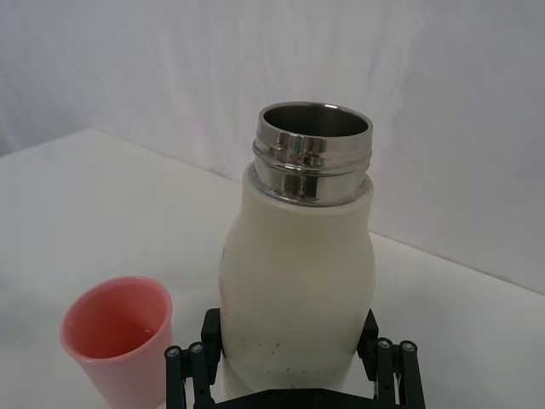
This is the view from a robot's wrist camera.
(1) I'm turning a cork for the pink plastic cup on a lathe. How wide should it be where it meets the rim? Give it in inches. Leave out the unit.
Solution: 2.4
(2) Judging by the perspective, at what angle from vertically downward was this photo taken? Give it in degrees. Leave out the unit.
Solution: 57
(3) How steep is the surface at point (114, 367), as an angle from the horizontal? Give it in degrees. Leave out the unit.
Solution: 85
